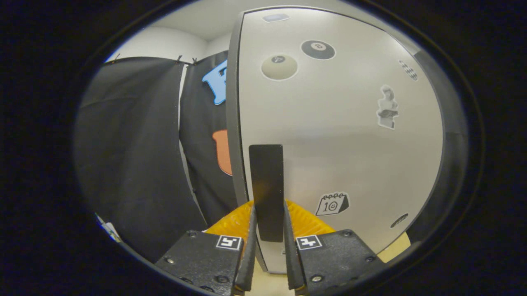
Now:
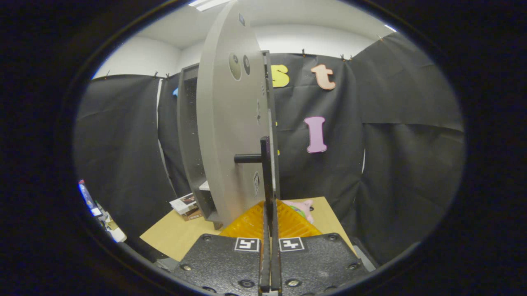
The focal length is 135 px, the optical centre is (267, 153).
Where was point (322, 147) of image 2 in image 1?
hidden
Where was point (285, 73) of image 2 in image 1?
hidden
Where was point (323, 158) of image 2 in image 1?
hidden
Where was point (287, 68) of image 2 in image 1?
hidden
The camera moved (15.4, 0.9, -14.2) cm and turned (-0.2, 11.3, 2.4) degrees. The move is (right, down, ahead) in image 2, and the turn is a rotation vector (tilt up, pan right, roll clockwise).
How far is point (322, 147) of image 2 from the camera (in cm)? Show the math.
In image 1: hidden, so can't triangulate
Estimated depth ≈ 103.5 cm
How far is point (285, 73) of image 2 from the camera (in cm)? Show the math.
In image 1: hidden, so can't triangulate
Estimated depth ≈ 94.8 cm
